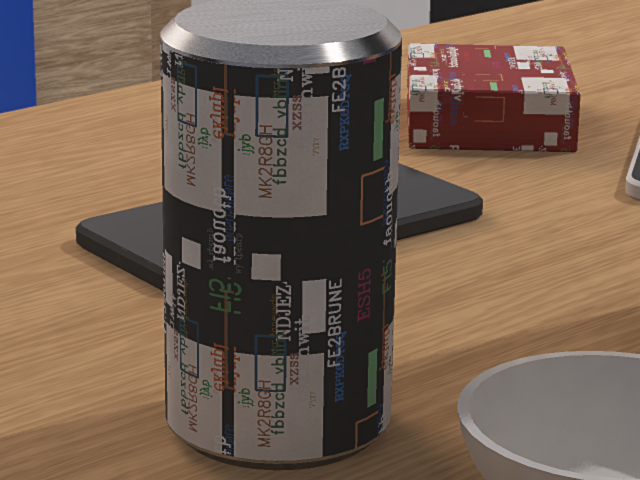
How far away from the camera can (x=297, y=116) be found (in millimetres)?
511

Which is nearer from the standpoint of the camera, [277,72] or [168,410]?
[277,72]

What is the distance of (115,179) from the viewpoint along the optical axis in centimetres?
79.4

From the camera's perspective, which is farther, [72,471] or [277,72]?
[72,471]

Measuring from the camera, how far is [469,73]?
85.5 cm

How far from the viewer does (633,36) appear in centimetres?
103.3

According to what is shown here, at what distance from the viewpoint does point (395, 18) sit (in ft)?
13.644

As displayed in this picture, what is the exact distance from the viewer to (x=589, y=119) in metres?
0.885

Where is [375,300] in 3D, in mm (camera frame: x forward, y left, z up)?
(543, -15, -17)

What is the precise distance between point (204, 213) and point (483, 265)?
202 millimetres

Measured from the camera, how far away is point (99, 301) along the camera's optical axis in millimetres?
668

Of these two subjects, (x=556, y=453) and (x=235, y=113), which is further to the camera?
(x=556, y=453)

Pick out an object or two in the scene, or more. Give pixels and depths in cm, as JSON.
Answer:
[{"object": "box", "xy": [491, 98], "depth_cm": 83.0}]

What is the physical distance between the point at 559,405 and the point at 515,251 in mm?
172

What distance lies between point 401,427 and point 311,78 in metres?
0.122

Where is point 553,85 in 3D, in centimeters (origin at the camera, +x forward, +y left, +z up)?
(83.8, -10.0, 6.6)

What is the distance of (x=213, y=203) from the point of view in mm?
524

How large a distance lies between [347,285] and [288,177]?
0.037 meters
